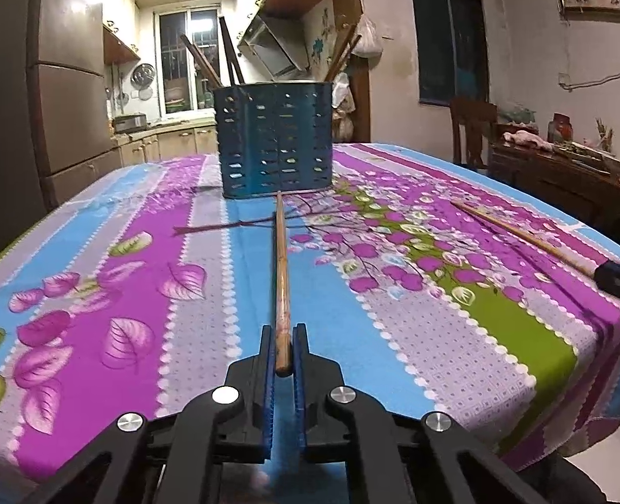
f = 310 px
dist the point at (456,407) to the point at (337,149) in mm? 714
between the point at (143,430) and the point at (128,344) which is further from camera point at (128,344)
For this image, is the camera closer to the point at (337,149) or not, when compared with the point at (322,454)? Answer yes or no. no
